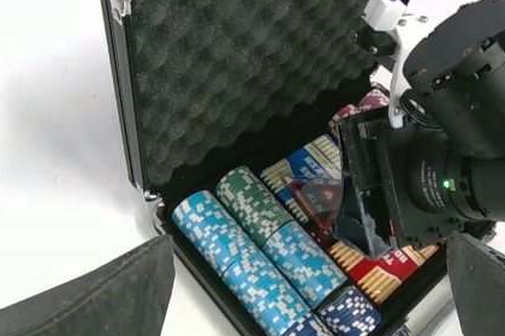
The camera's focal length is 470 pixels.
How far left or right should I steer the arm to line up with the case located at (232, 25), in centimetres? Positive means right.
-5

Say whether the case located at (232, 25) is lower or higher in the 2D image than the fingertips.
higher

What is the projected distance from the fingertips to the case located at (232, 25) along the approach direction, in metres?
0.21

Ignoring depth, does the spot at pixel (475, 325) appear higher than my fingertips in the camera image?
no

